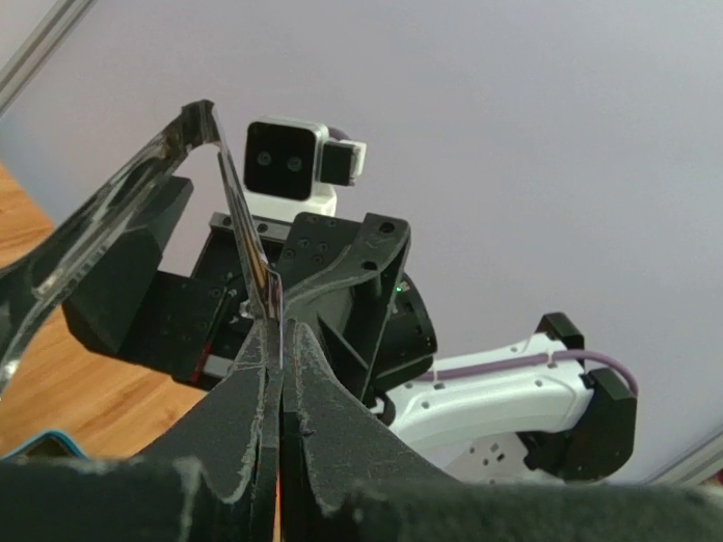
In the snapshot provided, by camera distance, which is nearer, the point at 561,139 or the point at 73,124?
the point at 561,139

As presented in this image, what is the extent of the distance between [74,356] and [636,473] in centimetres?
72.1

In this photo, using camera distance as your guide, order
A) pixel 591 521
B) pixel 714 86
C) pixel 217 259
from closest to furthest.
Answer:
1. pixel 591 521
2. pixel 217 259
3. pixel 714 86

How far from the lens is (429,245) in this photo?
2.960ft

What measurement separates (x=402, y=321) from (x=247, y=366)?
0.966ft

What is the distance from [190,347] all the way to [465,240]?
62.4 centimetres

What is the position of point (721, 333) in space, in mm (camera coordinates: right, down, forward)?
(431, 75, 868)

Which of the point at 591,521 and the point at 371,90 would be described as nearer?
the point at 591,521

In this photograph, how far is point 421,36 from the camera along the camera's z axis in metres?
0.857

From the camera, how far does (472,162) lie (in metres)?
0.876

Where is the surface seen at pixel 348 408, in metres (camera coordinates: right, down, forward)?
(-0.002, 0.019, 0.094)

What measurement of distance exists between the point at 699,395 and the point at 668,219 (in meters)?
0.223

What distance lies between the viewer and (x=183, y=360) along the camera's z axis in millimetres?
309

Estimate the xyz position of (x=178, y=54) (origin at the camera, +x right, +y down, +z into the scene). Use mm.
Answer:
(-255, -300, 903)

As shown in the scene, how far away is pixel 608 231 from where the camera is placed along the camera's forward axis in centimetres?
86.6

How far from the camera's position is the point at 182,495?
32 millimetres

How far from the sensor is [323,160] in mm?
368

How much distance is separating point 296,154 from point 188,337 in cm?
11.6

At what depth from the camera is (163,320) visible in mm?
317

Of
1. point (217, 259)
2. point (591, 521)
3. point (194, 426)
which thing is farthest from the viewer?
point (217, 259)

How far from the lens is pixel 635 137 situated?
84.2cm

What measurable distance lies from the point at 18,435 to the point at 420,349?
41.9cm

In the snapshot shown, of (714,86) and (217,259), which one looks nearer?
(217,259)
